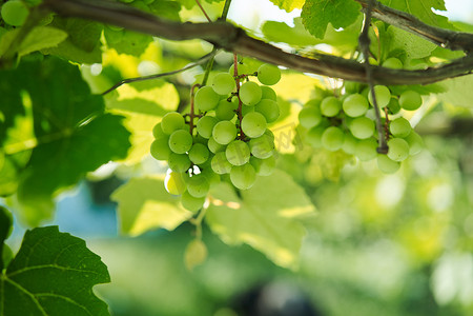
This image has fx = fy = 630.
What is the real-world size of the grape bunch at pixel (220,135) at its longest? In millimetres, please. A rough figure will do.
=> 95 millimeters
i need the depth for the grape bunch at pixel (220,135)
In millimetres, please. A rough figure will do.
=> 355 millimeters
